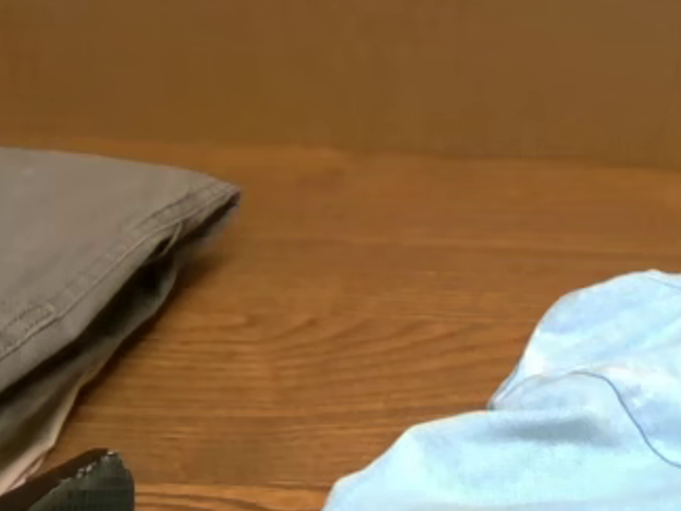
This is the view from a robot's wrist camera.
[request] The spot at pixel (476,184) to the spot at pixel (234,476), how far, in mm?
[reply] 333 millimeters
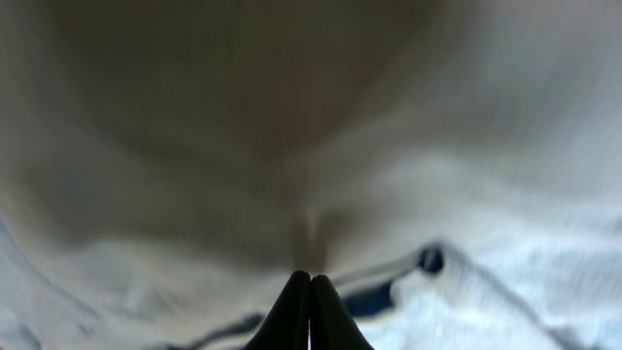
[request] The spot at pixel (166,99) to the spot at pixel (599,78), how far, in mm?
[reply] 119 millimeters
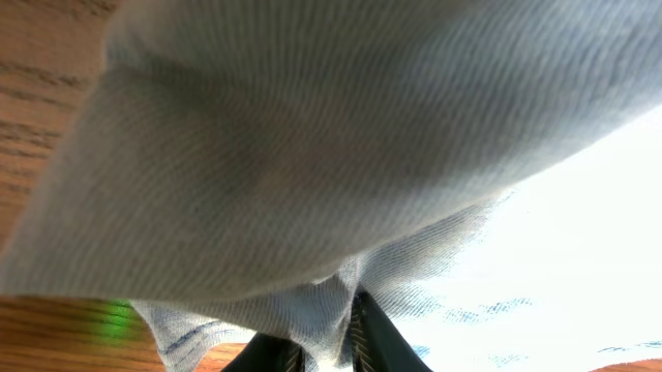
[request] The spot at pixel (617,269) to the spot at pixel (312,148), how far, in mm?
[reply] 97 millimeters
